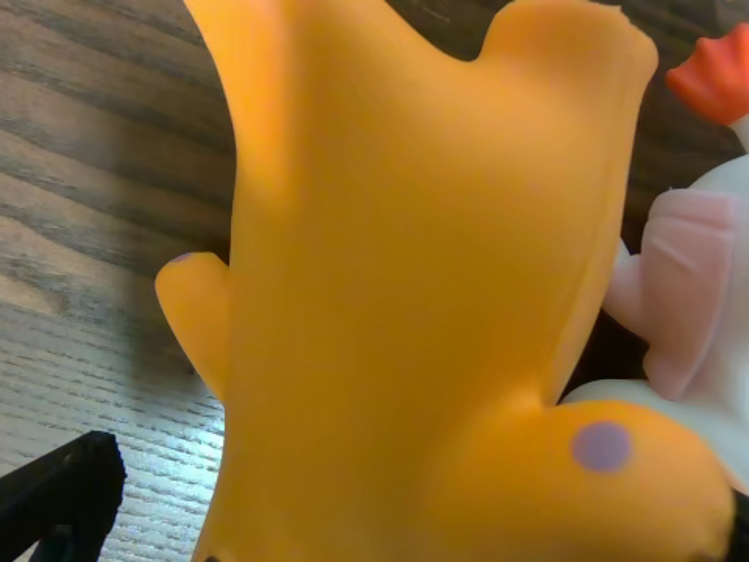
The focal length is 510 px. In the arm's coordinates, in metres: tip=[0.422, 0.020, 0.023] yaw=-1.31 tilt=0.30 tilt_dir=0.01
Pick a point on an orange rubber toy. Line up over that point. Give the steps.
Orange rubber toy: pixel (493, 141)
Spot straight below the gripper: (339, 391)
Error right in the picture ≈ 0.018 m
Error up in the picture ≈ 0.056 m
Picture right, in the arm's axes = (cos(yaw), sin(yaw)) = (cos(-1.31), sin(-1.31)) = (0.258, -0.966)
Picture up, in the arm's axes = (-sin(yaw), cos(yaw)) = (0.966, 0.258)
Move = error right × picture right + error up × picture up = 0.018 × (0.258, -0.966) + 0.056 × (0.966, 0.258) = (0.059, -0.003) m
Goal = tip + move = (0.422, 0.020) + (0.059, -0.003) = (0.481, 0.017) m
Distance to move = √(0.059² + (-0.003)²) = 0.059 m
Lined up already (within 0.02 m)? 0.059 ≥ 0.02, so no
